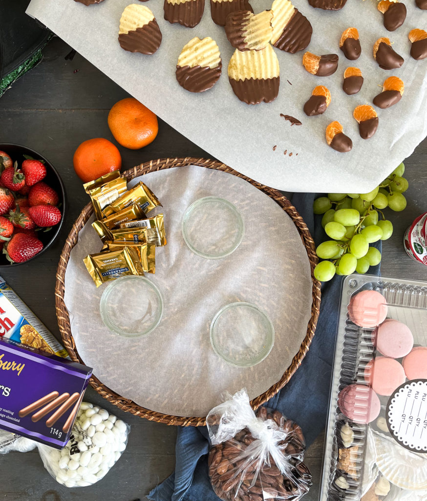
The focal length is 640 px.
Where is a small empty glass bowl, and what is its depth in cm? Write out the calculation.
Location: (242, 334)
Opposite edges: (219, 310), (264, 358)
Span in the image = √((264 - 219)² + (358 - 310)²) = 66 px
True span ≈ 8.5 cm
Depth = focal length · true span / span in the image = 640 · 8.5 / 66 = 82.4 cm
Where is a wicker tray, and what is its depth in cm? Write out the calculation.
Location: (65, 315)
Opposite edges: (69, 352), (305, 225)
Span in the image = √((305 - 69)² + (352 - 225)²) = 268 px
True span ≈ 34.0 cm
Depth = focal length · true span / span in the image = 640 · 34.0 / 268 = 81.2 cm
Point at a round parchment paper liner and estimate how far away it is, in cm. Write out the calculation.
Location: (195, 298)
Opposite edges: (97, 391), (293, 208)
Span in the image = √((293 - 97)² + (391 - 208)²) = 268 px
True span ≈ 34.6 cm
Depth = focal length · true span / span in the image = 640 · 34.6 / 268 = 82.6 cm
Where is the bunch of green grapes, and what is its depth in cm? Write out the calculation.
Location: (357, 226)
Opposite edges: (317, 278), (404, 165)
Span in the image = √((404 - 317)² + (278 - 165)²) = 143 px
True span ≈ 18.3 cm
Depth = focal length · true span / span in the image = 640 · 18.3 / 143 = 81.9 cm
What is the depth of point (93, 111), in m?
0.885
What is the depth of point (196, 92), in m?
0.778
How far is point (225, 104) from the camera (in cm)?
78.2
